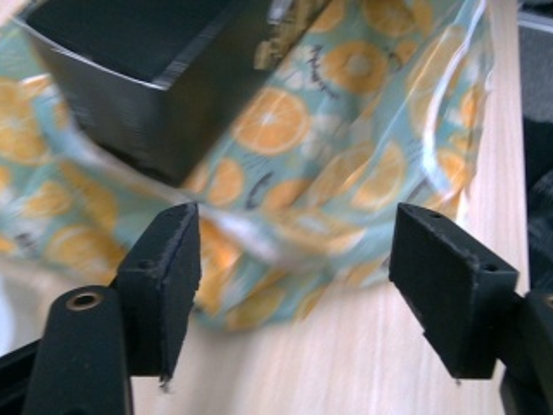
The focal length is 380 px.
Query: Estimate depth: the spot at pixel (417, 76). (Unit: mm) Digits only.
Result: 182
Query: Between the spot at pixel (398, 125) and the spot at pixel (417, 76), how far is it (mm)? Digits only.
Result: 29
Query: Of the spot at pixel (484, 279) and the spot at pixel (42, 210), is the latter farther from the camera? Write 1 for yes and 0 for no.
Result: 1
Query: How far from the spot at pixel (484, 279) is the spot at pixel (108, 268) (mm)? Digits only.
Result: 167
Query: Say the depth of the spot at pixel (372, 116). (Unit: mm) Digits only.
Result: 189
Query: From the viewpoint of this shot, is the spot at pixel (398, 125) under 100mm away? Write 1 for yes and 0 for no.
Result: 0
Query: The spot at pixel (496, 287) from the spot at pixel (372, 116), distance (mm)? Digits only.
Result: 132
